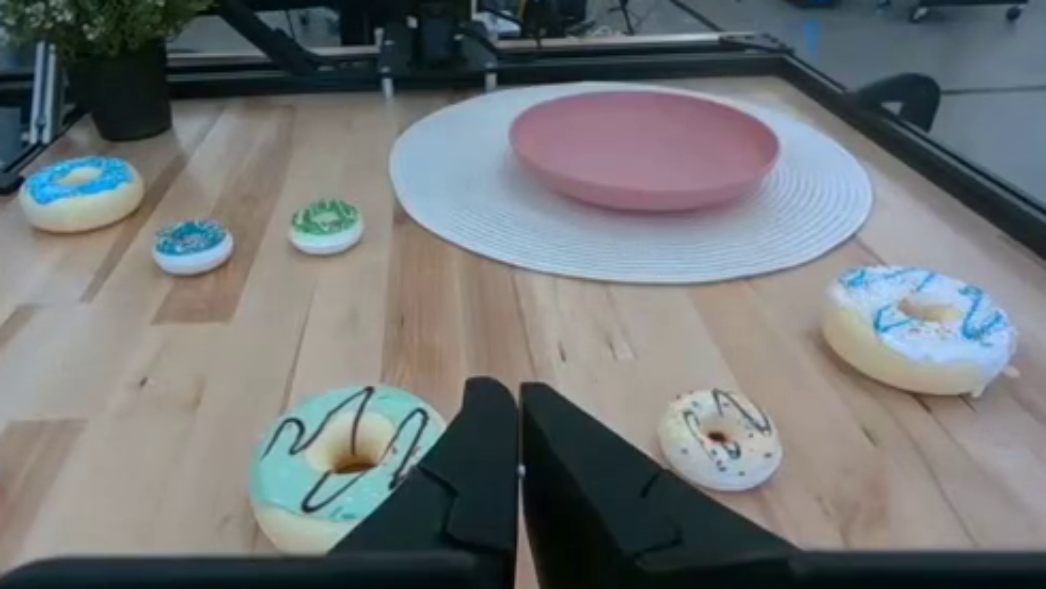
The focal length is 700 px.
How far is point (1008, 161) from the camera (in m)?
2.189
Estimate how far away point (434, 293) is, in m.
0.408
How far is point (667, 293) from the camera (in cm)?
40.2
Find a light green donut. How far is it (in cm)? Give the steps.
Pixel: (344, 453)
Opposite edges: (261, 529), (402, 389)
Size in pixels = √((402 - 261)² + (529 - 389)²) = 199 px
Physical size ≈ 7.9 cm
Depth = focal length × physical size / size in pixels = 700 × 7.9 / 199 = 27.8 cm
